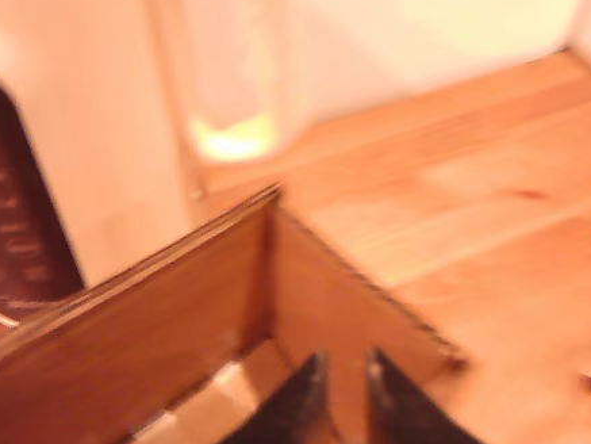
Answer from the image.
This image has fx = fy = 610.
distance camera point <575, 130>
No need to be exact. approximately 0.55 m
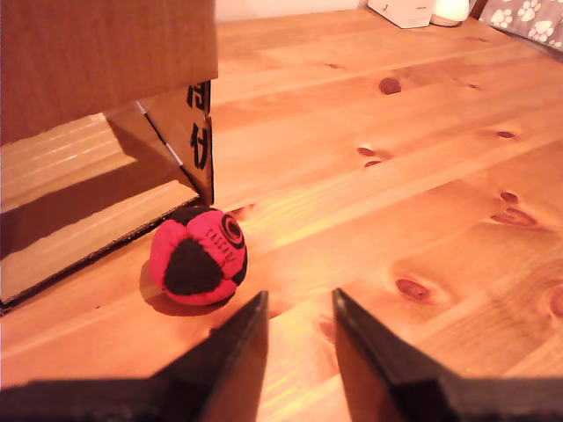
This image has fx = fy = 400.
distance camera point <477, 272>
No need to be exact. approximately 0.28 m
